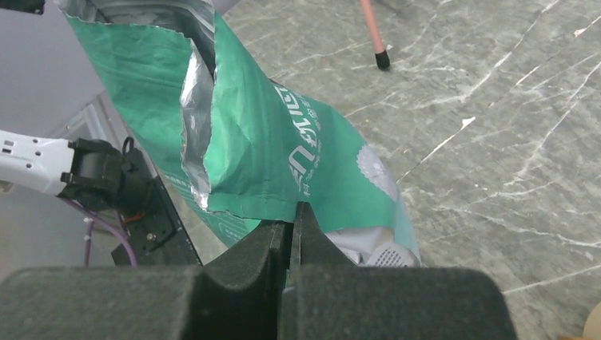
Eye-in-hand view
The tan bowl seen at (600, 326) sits 305 millimeters from the camera.
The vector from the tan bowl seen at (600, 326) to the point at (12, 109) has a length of 932 millimeters.
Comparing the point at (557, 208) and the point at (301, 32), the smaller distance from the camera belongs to the point at (557, 208).
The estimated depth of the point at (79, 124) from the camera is 722 millimeters.
